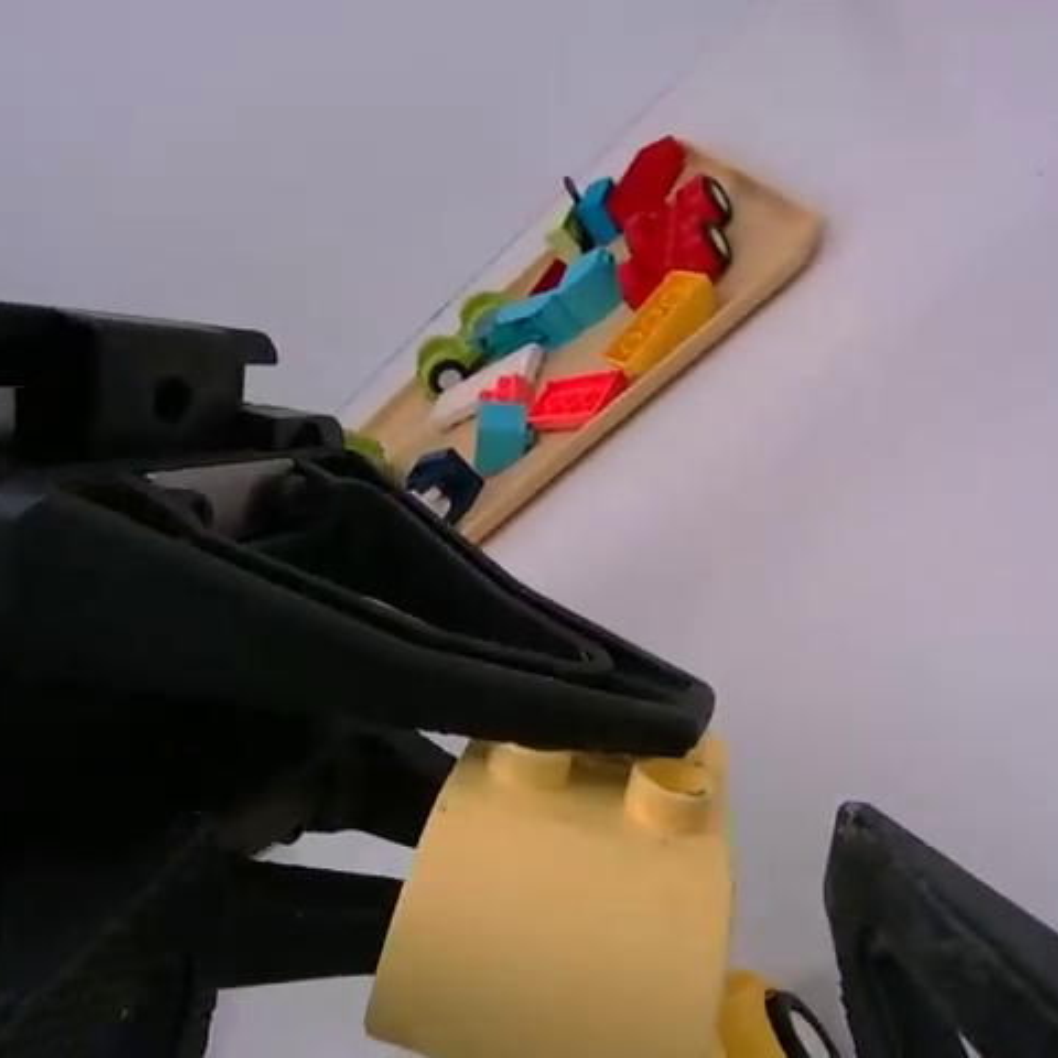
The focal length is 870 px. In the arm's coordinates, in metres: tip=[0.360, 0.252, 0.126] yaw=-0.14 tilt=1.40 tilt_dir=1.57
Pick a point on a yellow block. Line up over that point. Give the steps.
Yellow block: at (563, 913)
Spot straight below the gripper: (526, 856)
Error right in the picture ≈ 0.006 m
Error up in the picture ≈ -0.010 m
Picture right, in the arm's axes = (cos(yaw), sin(yaw)) = (cos(-0.14), sin(-0.14)) = (0.990, -0.140)
Picture up, in the arm's axes = (-sin(yaw), cos(yaw)) = (0.140, 0.990)
Move = error right × picture right + error up × picture up = 0.006 × (0.990, -0.140) + (-0.010) × (0.140, 0.990) = (0.005, -0.011) m
Target = tip + move = (0.360, 0.252) + (0.005, -0.011) = (0.365, 0.241) m
Distance to move = √(0.005² + (-0.011)²) = 0.012 m
Lined up to begin with (within 0.02 m)? 0.012 < 0.02, so yes
